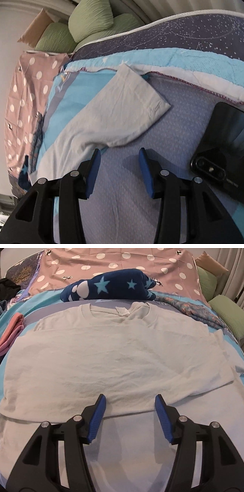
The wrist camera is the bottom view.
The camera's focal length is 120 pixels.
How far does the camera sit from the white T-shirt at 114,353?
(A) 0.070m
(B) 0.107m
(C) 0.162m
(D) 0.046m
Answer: (C)
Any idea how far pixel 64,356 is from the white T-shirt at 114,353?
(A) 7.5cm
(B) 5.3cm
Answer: (A)
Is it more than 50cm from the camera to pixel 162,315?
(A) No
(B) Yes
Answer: (A)
